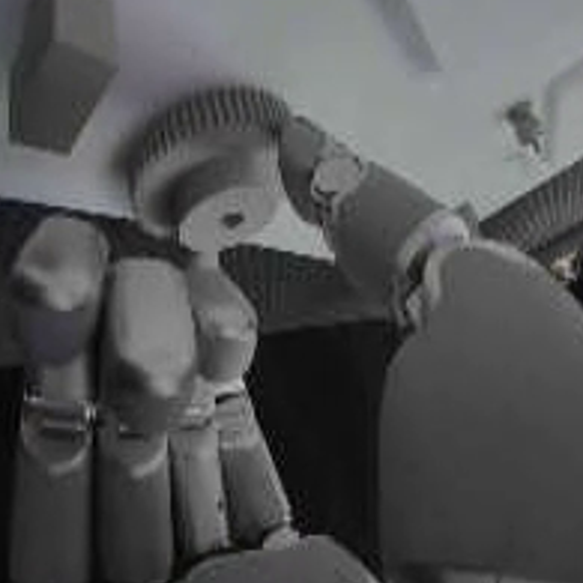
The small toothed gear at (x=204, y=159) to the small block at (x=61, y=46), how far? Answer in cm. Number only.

6.3

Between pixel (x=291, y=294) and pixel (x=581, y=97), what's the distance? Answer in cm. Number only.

23.0

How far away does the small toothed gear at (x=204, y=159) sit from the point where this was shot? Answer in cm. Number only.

11.3

